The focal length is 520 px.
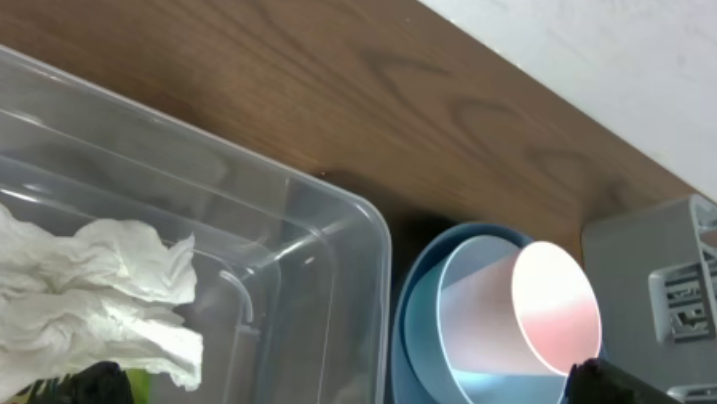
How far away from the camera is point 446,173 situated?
0.432 meters

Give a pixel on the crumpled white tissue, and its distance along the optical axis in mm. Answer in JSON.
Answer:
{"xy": [23, 285], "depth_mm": 203}

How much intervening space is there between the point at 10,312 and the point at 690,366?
43.4cm

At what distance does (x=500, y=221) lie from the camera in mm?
452

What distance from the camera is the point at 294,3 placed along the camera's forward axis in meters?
0.400

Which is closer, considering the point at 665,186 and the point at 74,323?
the point at 74,323

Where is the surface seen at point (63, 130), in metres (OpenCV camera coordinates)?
(-0.116, -0.028, 0.201)

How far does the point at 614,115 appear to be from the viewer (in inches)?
24.48

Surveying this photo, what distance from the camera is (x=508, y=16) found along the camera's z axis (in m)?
0.512

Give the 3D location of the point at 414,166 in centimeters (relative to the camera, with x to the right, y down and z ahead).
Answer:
(4.4, -2.8, 41.2)

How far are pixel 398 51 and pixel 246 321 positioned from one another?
27.7cm

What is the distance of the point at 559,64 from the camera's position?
56.0 cm

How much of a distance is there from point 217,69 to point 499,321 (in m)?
0.234

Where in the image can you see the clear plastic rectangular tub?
(296, 237)

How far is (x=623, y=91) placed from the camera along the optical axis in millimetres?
586

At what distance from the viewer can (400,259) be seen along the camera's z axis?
0.369m

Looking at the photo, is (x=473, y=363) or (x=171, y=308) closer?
(x=171, y=308)

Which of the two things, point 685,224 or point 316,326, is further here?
point 685,224

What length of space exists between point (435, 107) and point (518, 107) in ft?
0.419
